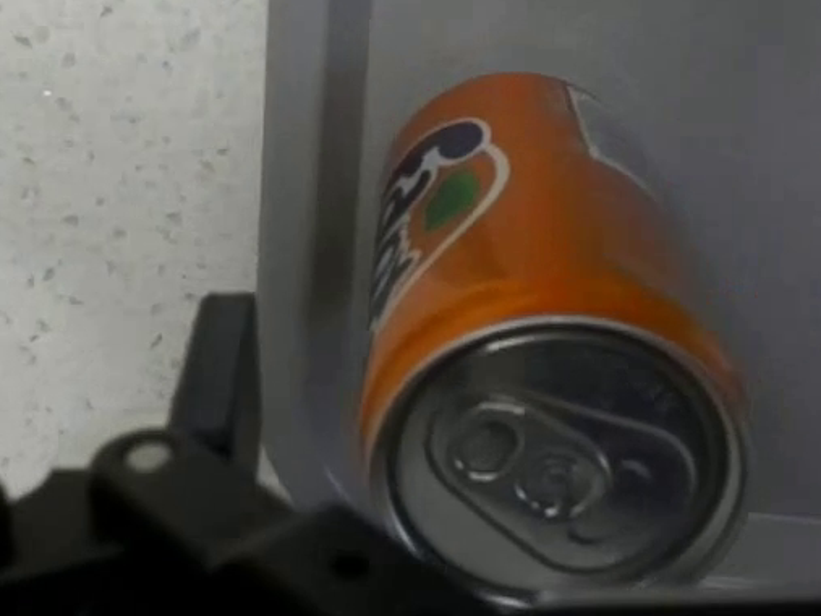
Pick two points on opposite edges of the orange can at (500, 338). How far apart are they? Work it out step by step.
Real span ≈ 4.6 cm
Edge pixels: (370, 356), (691, 314)
Span in the image = √((691 − 370)² + (356 − 314)²) = 324 px
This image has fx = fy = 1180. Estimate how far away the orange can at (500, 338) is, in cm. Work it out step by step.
Distance = focal length × real span ÷ span in the image = 1180 × 4.6 ÷ 324 = 16.8 cm
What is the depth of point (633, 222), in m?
0.19
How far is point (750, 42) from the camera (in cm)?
24.6
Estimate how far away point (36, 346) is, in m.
0.29
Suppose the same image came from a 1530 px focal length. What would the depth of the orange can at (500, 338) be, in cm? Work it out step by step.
Distance = focal length × real span ÷ span in the image = 1530 × 4.6 ÷ 324 = 21.7 cm
